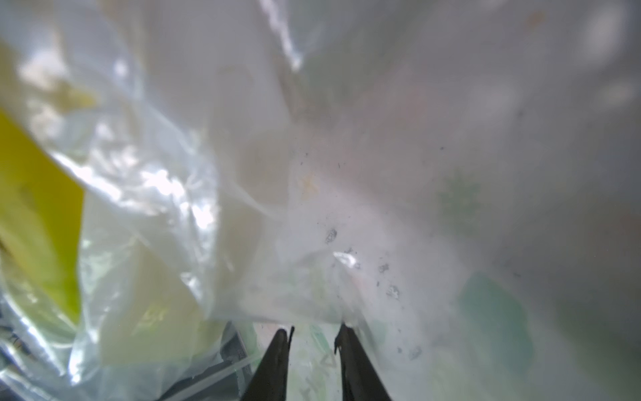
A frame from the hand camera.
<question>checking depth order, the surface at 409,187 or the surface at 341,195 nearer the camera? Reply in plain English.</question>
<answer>Between the surface at 409,187 and the surface at 341,195, the lens is nearest to the surface at 409,187.</answer>
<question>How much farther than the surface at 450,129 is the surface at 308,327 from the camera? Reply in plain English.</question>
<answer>The range offset of the surface at 308,327 beyond the surface at 450,129 is 100 mm.</answer>
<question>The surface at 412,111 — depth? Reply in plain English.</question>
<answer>From the viewpoint of this photo, the surface at 412,111 is 147 mm away.</answer>
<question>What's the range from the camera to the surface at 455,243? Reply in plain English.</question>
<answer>The camera depth at the surface at 455,243 is 128 mm.</answer>
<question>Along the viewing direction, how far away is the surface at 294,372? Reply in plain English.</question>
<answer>The surface at 294,372 has a depth from the camera of 250 mm.</answer>
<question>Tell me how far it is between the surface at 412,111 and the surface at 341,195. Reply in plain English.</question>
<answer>The vector from the surface at 412,111 to the surface at 341,195 has a length of 80 mm.</answer>
